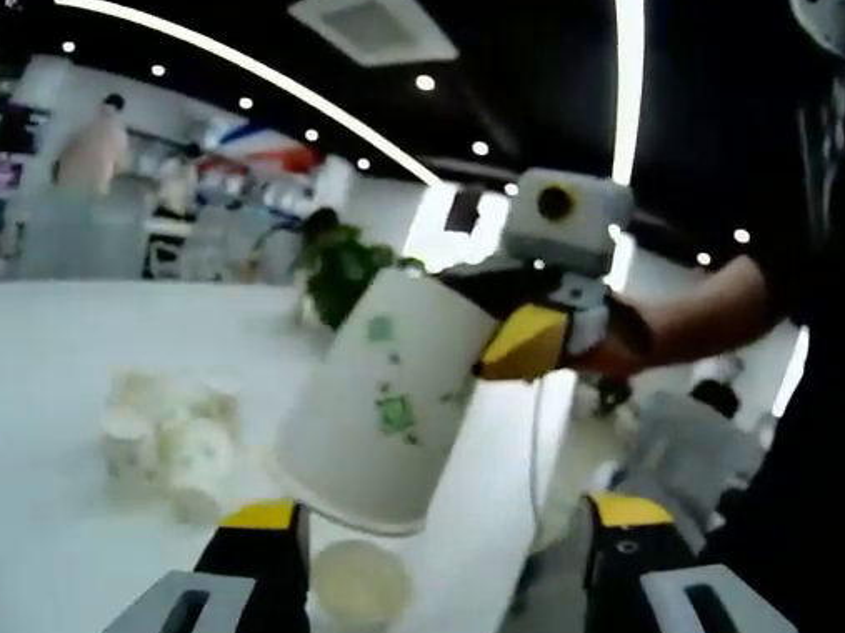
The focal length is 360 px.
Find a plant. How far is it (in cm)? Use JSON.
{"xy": [342, 264], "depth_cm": 76.5}
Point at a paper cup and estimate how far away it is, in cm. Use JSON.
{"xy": [364, 442], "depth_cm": 10.2}
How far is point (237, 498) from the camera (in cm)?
30.2
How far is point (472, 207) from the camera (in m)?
2.257
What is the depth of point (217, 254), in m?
1.987
